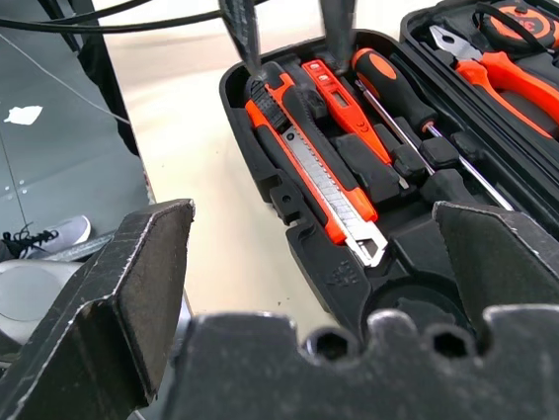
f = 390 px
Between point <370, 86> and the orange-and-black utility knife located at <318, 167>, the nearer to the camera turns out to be the orange-and-black utility knife located at <318, 167>.
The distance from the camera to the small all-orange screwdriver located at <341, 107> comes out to 257 millimetres.
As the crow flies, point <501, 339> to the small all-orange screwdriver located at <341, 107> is 225 millimetres.
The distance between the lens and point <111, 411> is 63 millimetres.
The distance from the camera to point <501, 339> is 49 millimetres.
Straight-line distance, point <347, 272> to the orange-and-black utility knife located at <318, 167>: 66 millimetres.
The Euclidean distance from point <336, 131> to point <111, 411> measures 225 millimetres.
